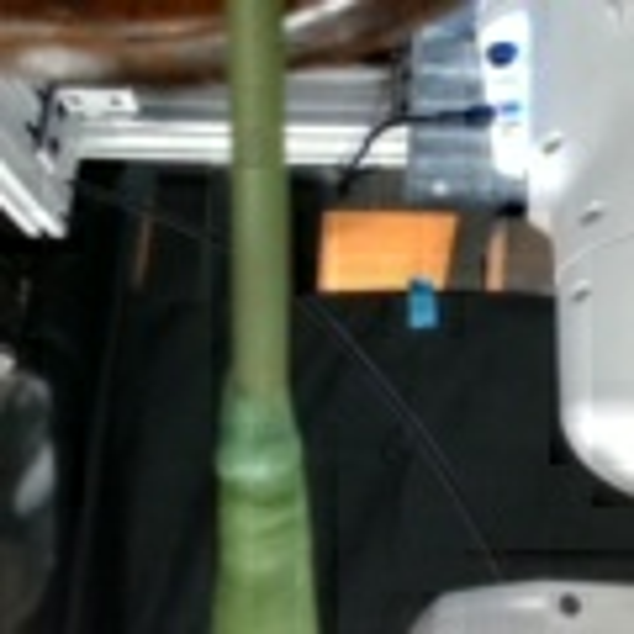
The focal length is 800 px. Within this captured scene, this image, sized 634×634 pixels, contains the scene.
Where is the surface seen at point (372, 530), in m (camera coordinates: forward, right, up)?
(1.098, 0.041, -0.260)

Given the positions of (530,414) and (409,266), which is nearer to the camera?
(530,414)

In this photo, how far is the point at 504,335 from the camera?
1.138 meters

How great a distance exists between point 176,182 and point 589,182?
184.3cm

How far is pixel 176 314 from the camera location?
1.165 metres

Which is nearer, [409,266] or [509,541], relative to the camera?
[509,541]

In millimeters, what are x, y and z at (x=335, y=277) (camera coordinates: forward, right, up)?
(2393, -21, 194)

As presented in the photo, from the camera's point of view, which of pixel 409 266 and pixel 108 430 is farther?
pixel 409 266

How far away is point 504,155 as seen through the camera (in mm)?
528

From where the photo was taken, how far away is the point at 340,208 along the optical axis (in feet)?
7.393

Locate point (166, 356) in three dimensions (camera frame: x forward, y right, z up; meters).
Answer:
(1.153, -0.253, -0.021)

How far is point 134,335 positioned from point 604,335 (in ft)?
2.987

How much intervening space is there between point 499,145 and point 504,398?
651mm

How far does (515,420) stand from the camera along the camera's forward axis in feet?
3.662

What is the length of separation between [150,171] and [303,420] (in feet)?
1.532

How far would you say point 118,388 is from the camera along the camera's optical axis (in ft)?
3.759

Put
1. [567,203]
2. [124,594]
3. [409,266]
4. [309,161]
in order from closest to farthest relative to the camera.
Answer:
[567,203], [309,161], [124,594], [409,266]

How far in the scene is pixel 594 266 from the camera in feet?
1.167

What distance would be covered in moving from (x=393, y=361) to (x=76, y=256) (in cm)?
46.9

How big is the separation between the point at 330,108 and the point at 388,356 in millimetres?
596

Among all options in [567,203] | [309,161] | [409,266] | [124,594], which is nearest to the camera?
[567,203]

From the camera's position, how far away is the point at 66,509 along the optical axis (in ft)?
3.608

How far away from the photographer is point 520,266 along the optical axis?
2231 millimetres
